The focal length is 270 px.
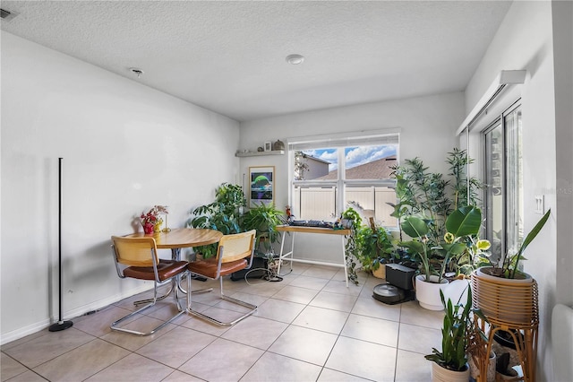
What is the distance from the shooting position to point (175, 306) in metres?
2.87

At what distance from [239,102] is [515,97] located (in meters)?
3.19

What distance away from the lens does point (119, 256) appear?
2459 mm

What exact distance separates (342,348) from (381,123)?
306 centimetres

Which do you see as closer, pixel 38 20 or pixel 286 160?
pixel 38 20

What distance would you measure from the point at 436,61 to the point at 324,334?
2830 millimetres

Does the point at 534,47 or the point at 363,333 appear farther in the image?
the point at 363,333

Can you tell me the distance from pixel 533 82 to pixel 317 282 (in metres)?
2.92

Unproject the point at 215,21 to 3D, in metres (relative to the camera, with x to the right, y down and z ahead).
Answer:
(-0.55, -1.31, 2.06)

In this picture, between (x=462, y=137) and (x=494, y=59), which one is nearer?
(x=494, y=59)

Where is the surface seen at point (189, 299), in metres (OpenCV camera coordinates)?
(-1.00, 1.12, 2.73)

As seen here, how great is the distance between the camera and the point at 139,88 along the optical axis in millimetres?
3242

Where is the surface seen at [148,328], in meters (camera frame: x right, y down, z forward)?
(-1.25, 1.24, 2.40)

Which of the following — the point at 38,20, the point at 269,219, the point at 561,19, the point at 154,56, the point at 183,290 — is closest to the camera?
the point at 561,19

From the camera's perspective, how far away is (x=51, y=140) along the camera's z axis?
2.47 meters

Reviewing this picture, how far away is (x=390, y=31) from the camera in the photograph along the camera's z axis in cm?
219

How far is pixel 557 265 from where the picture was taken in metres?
1.33

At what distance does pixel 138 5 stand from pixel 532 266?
3.09 metres

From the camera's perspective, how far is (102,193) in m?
2.87

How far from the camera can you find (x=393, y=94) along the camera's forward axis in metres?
3.62

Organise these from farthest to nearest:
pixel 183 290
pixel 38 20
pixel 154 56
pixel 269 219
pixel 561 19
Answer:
pixel 269 219, pixel 183 290, pixel 154 56, pixel 38 20, pixel 561 19

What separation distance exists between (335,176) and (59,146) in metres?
3.53

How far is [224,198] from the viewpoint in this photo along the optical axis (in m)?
4.39
